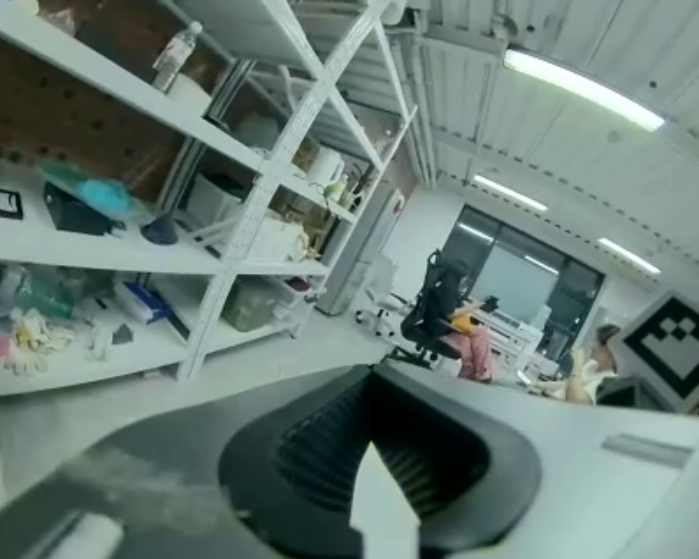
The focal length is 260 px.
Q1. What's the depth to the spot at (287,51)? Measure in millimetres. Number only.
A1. 703

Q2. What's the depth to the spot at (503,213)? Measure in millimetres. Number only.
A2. 4616

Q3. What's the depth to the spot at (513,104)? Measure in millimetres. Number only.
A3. 2055

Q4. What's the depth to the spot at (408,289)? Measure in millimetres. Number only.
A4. 4984

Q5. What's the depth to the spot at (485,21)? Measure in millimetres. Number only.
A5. 1293

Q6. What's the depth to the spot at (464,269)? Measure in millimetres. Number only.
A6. 2251

